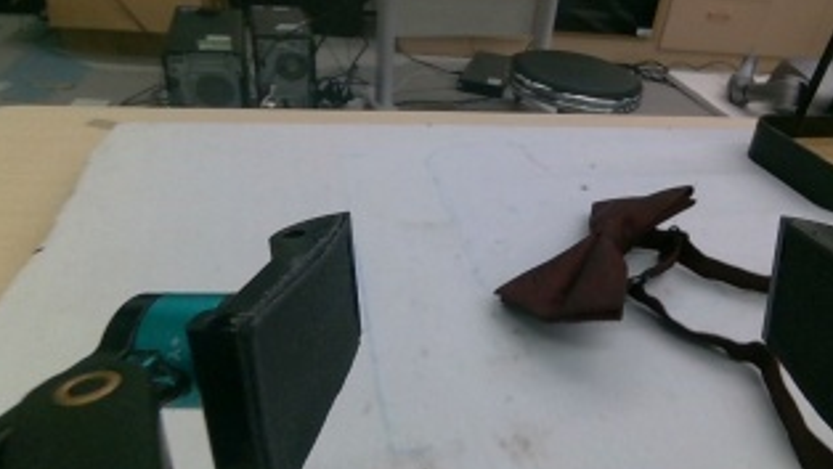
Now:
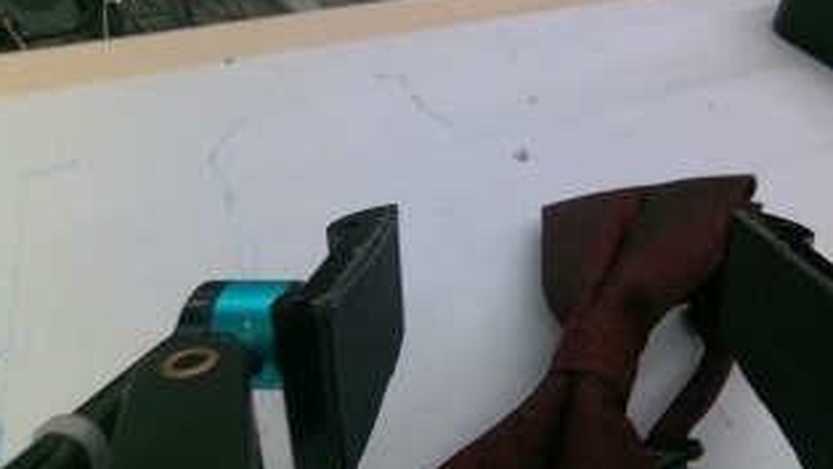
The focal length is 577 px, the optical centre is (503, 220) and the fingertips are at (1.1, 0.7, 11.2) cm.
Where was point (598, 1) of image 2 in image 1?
[638, 128]
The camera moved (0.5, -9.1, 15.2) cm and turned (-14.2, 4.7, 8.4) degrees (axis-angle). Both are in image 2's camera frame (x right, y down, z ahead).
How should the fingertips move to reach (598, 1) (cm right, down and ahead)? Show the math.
In image 1: (638, 128)
Lens distortion: small
Without the rotation = (638, 128) rotated by (14.2, -4.7, -8.4) degrees = (571, -42)
Disparity in y = -42 - 1 = -43 px
Pixels from centre = -42 - 220 = -262 px
Depth = (focal length × move down - pixels from centre × move ahead) / disparity = (577 × (-9.1) - (-262) × 15.2) / (-43) = (-5250.7 - (-3982.4)) / (-43) = -1268.3 / (-43) = 29.5 cm
Right of the camera = (x - centre x) × depth / focal length = (598 - 503) × 29.5 / 577 = 4.9 cm
Down from the camera = (y - centre y) × depth / focal length = (1 - 220) × 29.5 / 577 = -11.2 cm
From the fingertips = (right, down, depth) - fingertips = (4.9, -11.2, 29.5) - (1.1, 0.7, 11.2) = (3.8, -11.9, 18.3) cm
Between the fingers? no
